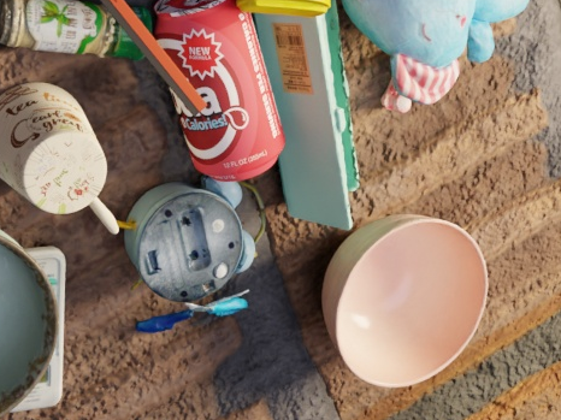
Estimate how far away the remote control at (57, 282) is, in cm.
86.0
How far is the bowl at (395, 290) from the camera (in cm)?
95.0
